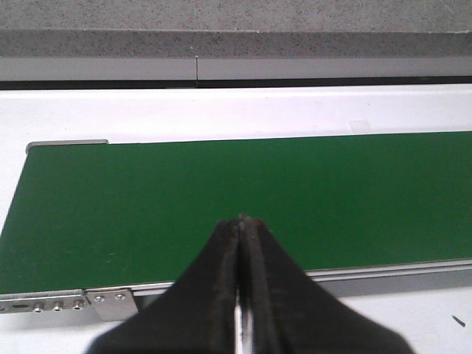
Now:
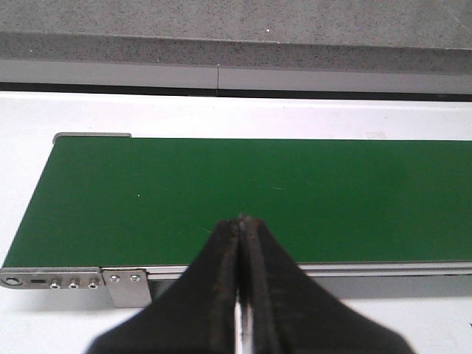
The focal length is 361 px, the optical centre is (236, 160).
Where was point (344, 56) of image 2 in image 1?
[326, 43]
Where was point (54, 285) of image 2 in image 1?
[37, 309]
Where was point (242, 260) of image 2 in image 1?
on the gripper
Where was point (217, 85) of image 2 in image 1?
[197, 77]
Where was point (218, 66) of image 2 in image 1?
[196, 57]
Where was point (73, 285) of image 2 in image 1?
[57, 308]
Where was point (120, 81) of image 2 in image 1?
[93, 76]
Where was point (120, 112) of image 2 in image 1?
[95, 110]
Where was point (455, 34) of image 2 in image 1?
[438, 15]
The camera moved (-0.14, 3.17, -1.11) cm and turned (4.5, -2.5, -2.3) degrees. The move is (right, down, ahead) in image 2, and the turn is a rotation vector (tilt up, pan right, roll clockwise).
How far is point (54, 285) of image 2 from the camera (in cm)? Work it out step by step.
In image 1: (37, 309)
Lens distortion: small
Without the rotation = (37, 309) rotated by (-4.5, 2.5, 2.3) degrees = (44, 331)
Shift in y = 331 - 285 = 46 px
Pixels from centre = 331 - 160 = 171 px
Depth = (focal length · move down - pixels from centre · move ahead) / shift = (361 · 3.17 - 171 · (-1.11)) / 46 = (1144.37 - (-189.81)) / 46 = 1334.18 / 46 = 29.0 cm
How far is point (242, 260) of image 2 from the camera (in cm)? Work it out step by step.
In image 1: it moves with the camera, so can't triangulate
Estimated depth ≈ 10.6 cm
